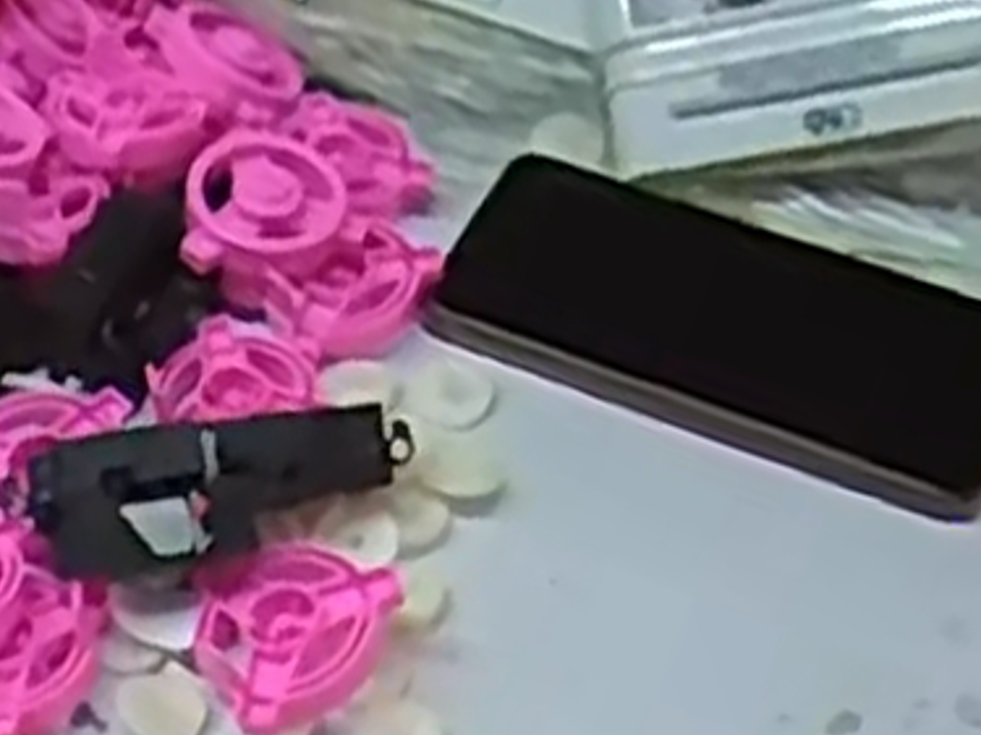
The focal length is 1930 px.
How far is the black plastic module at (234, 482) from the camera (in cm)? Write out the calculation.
Edges: (28, 517), (415, 447)
Real span ≈ 10.5 cm
Span in pixels = sqrt((415 - 28)^2 + (517 - 447)^2) = 393 px
Distance = focal length * real span / span in pixels = 1930 * 10.5 / 393 = 51.6 cm
